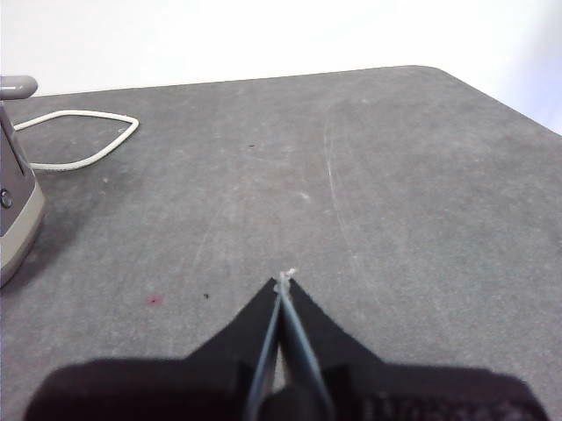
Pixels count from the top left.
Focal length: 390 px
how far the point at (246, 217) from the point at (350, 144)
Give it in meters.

It's about 0.191 meters.

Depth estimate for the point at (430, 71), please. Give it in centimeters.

Close to 74.0 centimeters.

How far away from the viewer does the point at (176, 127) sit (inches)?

Somewhere near 21.5 inches.

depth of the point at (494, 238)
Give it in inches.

I'd estimate 13.0 inches.

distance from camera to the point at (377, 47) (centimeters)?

I'd say 74.2 centimeters.

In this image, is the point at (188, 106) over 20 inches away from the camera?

yes

